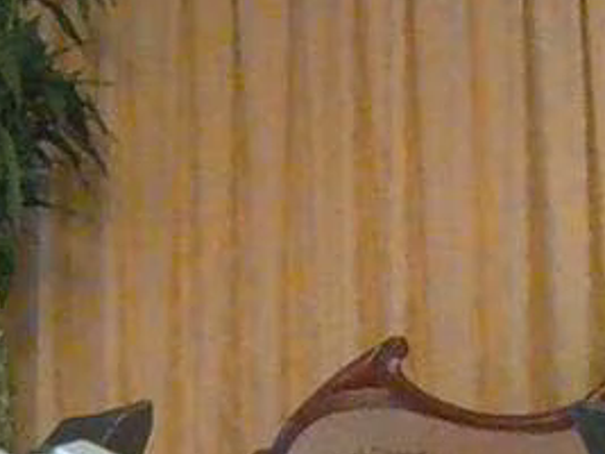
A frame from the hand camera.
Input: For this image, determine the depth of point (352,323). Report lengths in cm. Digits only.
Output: 262
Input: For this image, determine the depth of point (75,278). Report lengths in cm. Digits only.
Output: 270
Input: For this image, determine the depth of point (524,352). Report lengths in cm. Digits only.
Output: 257
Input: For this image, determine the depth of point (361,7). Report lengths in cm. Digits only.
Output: 266
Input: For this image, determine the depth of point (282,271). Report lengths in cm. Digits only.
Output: 267
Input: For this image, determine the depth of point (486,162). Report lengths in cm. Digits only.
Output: 260
